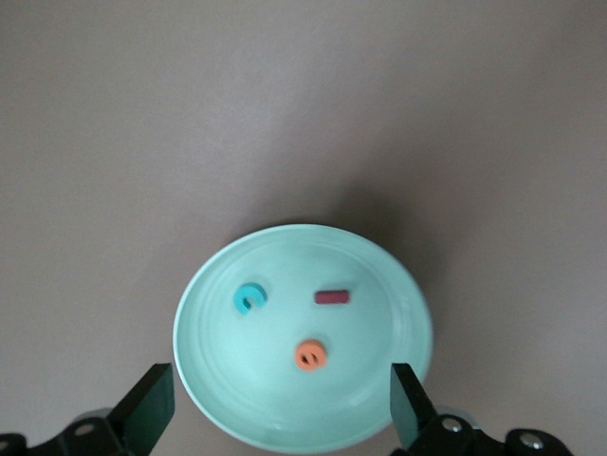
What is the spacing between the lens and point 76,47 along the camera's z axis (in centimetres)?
25.0

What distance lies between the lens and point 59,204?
0.900 feet

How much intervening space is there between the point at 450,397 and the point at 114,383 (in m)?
0.29

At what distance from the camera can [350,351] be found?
30.5cm

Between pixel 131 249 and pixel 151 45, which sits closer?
pixel 151 45

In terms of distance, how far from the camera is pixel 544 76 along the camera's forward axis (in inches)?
10.38

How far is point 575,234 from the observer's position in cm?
29.3

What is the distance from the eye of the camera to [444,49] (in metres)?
0.26

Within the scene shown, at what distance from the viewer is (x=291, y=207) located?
0.28m

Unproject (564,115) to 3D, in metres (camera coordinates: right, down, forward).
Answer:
(0.192, -0.087, 0.271)

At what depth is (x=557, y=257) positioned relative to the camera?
297 millimetres

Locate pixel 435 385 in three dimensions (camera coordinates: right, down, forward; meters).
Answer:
(0.114, 0.135, 0.322)

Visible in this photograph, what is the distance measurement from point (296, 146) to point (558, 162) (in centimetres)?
20.0

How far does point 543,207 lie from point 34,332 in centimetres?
42.2

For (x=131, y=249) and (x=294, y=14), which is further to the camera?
(x=131, y=249)

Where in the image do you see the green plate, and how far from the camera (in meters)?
[217, 380], 0.301 meters

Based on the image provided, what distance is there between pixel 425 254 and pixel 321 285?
87 millimetres
